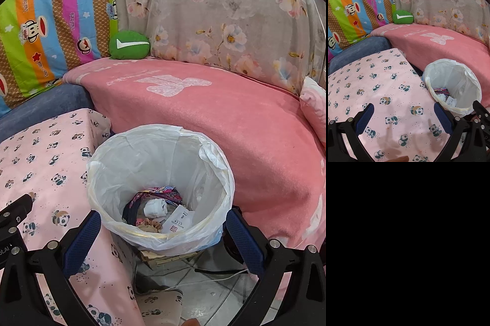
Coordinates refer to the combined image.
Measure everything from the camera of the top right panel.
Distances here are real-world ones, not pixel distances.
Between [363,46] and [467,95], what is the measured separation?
95.9 cm

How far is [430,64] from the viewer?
301 millimetres

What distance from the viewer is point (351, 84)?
27.9 centimetres

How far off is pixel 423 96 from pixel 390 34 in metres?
0.684

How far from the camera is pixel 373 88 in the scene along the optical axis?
26.2 cm

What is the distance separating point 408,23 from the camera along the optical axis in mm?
996

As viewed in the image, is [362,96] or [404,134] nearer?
[404,134]

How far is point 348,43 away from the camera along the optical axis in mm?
677

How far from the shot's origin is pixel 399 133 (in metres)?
0.163

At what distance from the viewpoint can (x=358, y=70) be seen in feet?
1.117

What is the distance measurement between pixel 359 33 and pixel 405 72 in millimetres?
973

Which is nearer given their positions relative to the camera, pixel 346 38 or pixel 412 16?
pixel 346 38

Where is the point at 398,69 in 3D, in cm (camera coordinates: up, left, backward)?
(4.9, 4.5, -32.5)

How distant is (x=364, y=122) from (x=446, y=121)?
0.325 ft

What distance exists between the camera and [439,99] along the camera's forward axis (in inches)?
8.08

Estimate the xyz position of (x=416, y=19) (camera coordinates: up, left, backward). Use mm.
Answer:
(1001, -149, -950)

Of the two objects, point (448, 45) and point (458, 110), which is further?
point (448, 45)
